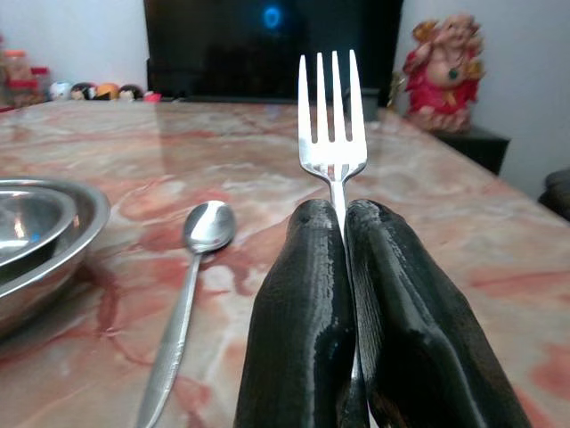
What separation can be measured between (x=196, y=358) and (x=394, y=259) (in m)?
0.15

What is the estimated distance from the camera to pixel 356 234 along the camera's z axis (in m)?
0.08

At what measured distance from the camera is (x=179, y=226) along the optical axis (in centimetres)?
31.2

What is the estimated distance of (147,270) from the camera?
0.817ft

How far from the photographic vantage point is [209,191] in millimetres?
386

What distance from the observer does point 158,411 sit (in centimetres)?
15.4

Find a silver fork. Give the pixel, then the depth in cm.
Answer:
(333, 157), 13.0 cm

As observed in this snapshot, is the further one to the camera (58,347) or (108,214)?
(108,214)

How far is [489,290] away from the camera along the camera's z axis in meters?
0.24

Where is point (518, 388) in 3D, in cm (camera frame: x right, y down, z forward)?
(11.6, 8.8, 17.4)

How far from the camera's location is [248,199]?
369 millimetres

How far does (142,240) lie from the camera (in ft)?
0.94

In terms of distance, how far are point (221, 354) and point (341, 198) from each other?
0.12m

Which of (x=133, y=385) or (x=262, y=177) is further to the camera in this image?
(x=262, y=177)

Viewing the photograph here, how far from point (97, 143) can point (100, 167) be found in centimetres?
12.3

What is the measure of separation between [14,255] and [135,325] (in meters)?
0.07

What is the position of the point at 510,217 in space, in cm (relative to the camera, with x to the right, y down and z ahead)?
(22.6, 0.7, 35.3)

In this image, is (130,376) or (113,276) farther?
(113,276)
